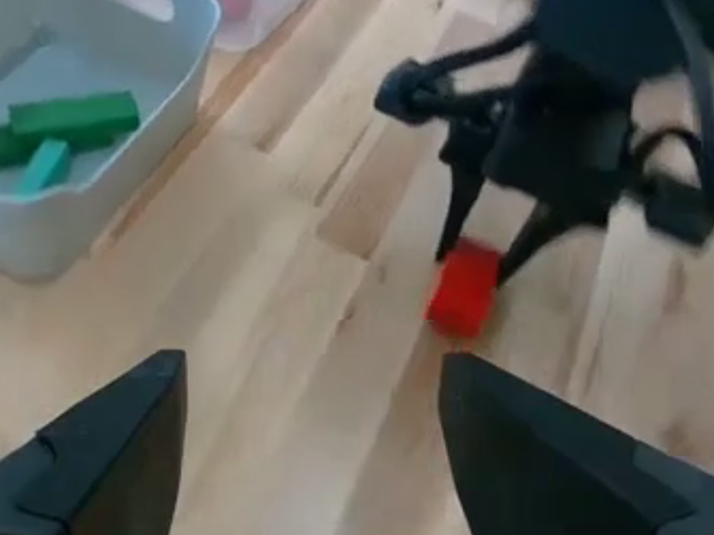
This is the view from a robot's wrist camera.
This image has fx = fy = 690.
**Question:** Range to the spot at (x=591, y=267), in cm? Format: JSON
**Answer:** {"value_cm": 47.1}

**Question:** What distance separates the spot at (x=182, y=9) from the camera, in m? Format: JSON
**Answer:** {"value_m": 0.423}

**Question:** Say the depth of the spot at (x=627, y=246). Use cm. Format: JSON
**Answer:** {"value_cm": 49.1}

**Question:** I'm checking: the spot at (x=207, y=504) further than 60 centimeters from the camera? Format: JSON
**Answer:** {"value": false}

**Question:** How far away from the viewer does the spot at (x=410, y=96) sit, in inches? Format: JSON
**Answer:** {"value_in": 15.0}

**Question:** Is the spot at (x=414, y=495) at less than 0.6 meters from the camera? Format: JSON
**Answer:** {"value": true}

